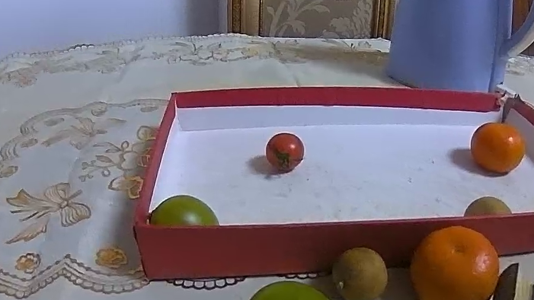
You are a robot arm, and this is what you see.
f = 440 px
With the small yellow fruit located at x=359, y=272 as reference, camera depth of the blue kettle located at x=451, y=37: farther.
If the robot picked up the green fruit located at x=178, y=210, it would carry it to the blue kettle located at x=451, y=37 by moving it to the right in the frame.
The side of the image the small red tomato located at x=283, y=149 must move toward to reach the blue kettle located at x=451, y=37 is the right.
